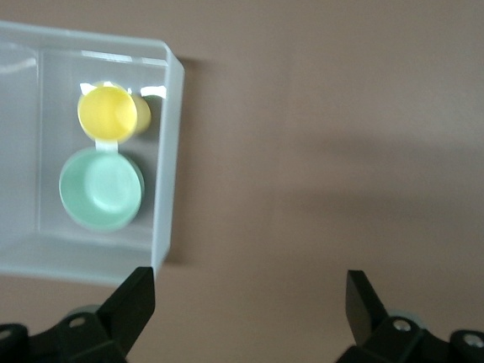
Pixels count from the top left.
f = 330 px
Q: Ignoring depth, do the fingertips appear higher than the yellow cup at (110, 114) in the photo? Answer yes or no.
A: No.
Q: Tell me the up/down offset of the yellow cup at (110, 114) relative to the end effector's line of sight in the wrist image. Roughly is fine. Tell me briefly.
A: A correction of 4 inches up.
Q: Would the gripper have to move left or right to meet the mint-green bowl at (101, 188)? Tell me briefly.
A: Left!
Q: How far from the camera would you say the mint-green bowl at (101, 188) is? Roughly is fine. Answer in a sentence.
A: That's 20 inches.
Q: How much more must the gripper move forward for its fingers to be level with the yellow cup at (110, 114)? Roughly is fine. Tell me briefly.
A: Around 13 inches forward.
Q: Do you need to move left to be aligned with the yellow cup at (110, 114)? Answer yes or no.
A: Yes
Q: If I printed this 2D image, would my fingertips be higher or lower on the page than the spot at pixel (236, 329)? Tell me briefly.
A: In the 2D image, the fingertips appear higher than the spot at pixel (236, 329).
